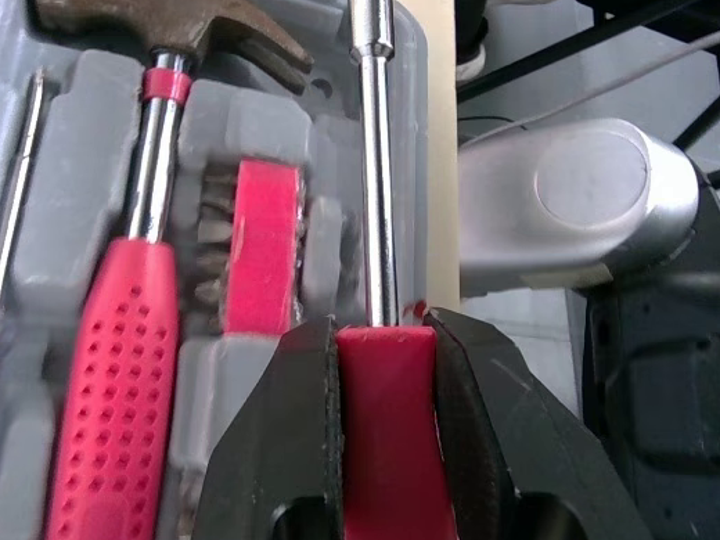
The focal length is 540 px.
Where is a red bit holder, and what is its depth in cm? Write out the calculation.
Location: (265, 240)
Endpoints: (256, 333), (273, 163)
Size in pixels = √((273 - 256)² + (333 - 163)²) = 171 px
True size ≈ 4.3 cm
Distance from the camera = focal length · true size / size in pixels = 540 · 4.3 / 171 = 13.6 cm
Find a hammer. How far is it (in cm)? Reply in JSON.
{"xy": [122, 345], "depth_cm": 11.3}
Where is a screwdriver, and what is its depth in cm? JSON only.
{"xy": [373, 179], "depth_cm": 9.8}
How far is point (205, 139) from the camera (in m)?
0.134
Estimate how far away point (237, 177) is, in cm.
13.6
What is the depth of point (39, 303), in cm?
11.8
